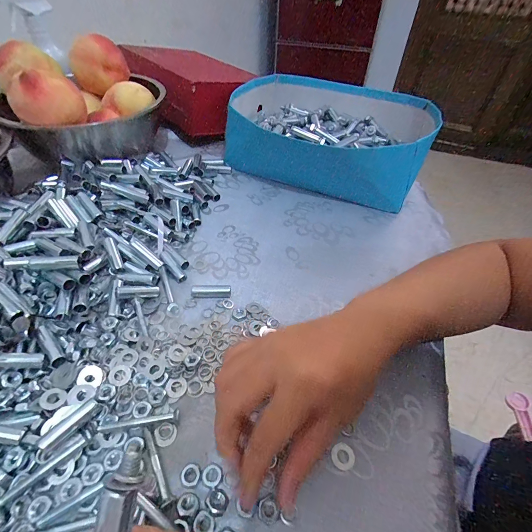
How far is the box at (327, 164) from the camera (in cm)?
49.1
